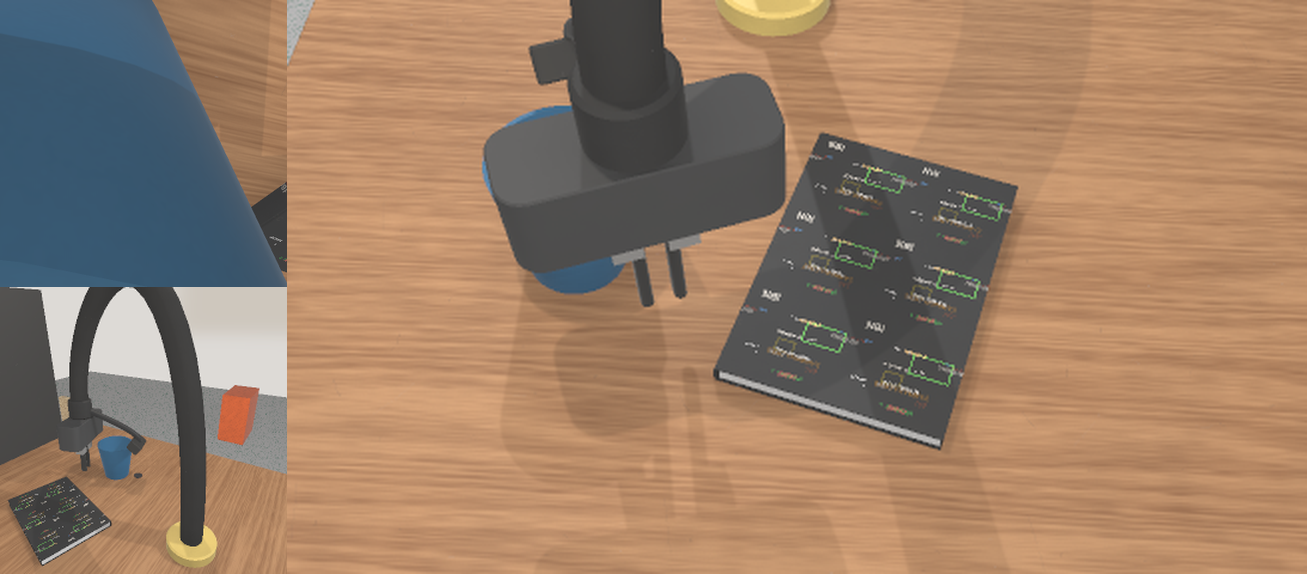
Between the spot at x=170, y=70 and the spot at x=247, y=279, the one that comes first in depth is the spot at x=247, y=279.
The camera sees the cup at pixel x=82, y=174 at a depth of 0.022 meters.
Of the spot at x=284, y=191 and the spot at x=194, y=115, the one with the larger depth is the spot at x=284, y=191.
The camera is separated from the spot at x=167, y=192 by 0.026 meters.
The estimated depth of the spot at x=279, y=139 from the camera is 0.138 meters.
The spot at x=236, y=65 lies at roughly 0.112 meters from the camera.
